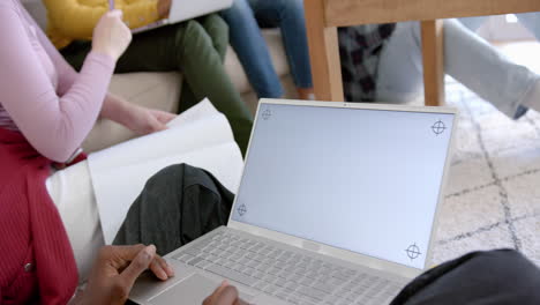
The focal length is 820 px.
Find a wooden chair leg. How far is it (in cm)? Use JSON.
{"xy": [433, 61], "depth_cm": 222.7}
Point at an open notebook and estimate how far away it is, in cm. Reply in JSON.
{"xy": [162, 153], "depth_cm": 179.6}
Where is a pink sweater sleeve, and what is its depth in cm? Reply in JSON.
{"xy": [55, 59], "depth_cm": 194.5}
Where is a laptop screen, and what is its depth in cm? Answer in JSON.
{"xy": [347, 178], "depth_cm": 143.6}
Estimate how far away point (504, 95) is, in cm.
214.8
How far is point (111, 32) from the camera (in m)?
1.82
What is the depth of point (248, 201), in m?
1.53
